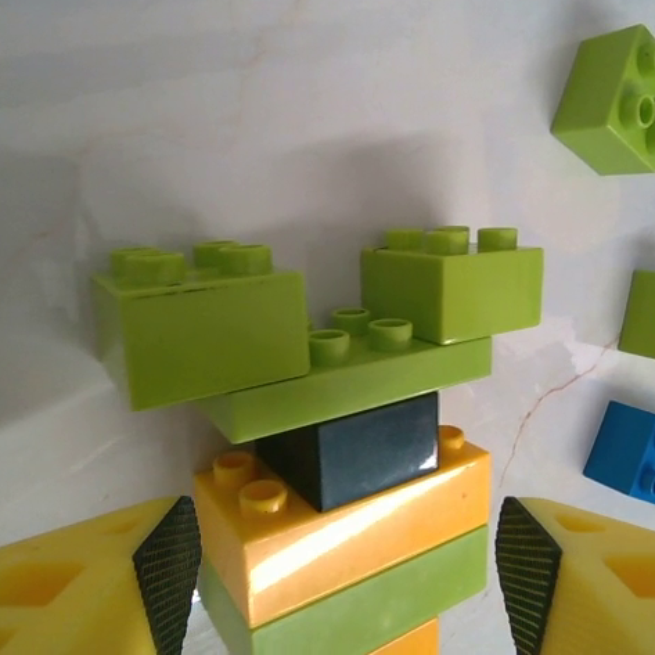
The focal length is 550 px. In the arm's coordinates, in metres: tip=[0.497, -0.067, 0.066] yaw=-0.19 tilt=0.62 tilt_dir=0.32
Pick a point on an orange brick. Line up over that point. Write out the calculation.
Orange brick: at (281, 554)
Spot straight below the gripper: (306, 489)
Error right in the picture ≈ -0.007 m
Error up in the picture ≈ -0.011 m
Picture right, in the arm's axes = (cos(yaw), sin(yaw)) = (cos(-0.19), sin(-0.19)) = (0.982, -0.189)
Picture up, in the arm's axes = (-sin(yaw), cos(yaw)) = (0.189, 0.982)
Move = error right · picture right + error up · picture up = -0.007 · (0.982, -0.189) + (-0.011) · (0.189, 0.982) = (-0.009, -0.009) m
Goal = tip + move = (0.497, -0.067) + (-0.009, -0.009) = (0.488, -0.076) m
Length of the move = √((-0.009)² + (-0.009)²) = 0.013 m
Lined up before moving (within 0.02 m)? 0.013 < 0.02, so yes
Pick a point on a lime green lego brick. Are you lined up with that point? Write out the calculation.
Lime green lego brick: at (626, 90)
Spot straight below the gripper: (306, 489)
Error right in the picture ≈ 0.107 m
Error up in the picture ≈ 0.088 m
Picture right, in the arm's axes = (cos(yaw), sin(yaw)) = (cos(-0.19), sin(-0.19)) = (0.982, -0.189)
Picture up, in the arm's axes = (-sin(yaw), cos(yaw)) = (0.189, 0.982)
Move = error right · picture right + error up · picture up = 0.107 · (0.982, -0.189) + 0.088 · (0.189, 0.982) = (0.122, 0.066) m
Goal = tip + move = (0.497, -0.067) + (0.122, 0.066) = (0.619, -0.001) m
Length of the move = √(0.122² + 0.066²) = 0.139 m
Lined up (within 0.02 m)? 0.139 ≥ 0.02, so no
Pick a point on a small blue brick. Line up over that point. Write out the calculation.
Small blue brick: at (645, 457)
Spot straight below the gripper: (306, 489)
Error right in the picture ≈ 0.144 m
Error up in the picture ≈ -0.032 m, ignoring height (the point only appears above the landing spot because of the viewpoint)
Picture right, in the arm's axes = (cos(yaw), sin(yaw)) = (cos(-0.19), sin(-0.19)) = (0.982, -0.189)
Picture up, in the arm's axes = (-sin(yaw), cos(yaw)) = (0.189, 0.982)
Move = error right · picture right + error up · picture up = 0.144 · (0.982, -0.189) + (-0.032) · (0.189, 0.982) = (0.135, -0.059) m
Goal = tip + move = (0.497, -0.067) + (0.135, -0.059) = (0.632, -0.126) m
Length of the move = √(0.135² + (-0.059)²) = 0.147 m
Lined up before moving (within 0.02 m)? 0.147 ≥ 0.02, so no
